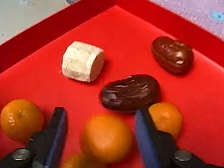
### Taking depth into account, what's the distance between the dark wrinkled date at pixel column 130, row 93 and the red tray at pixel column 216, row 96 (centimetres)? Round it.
Roughly 9 centimetres.

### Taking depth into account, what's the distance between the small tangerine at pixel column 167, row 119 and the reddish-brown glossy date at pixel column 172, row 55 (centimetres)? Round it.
Roughly 7 centimetres.

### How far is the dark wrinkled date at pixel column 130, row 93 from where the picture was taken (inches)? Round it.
About 7 inches.

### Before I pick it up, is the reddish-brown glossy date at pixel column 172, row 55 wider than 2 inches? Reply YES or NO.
NO.

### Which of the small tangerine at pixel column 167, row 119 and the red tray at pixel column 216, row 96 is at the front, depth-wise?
The small tangerine is closest.

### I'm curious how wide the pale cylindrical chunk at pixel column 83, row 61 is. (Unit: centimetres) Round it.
Probably around 4 centimetres.

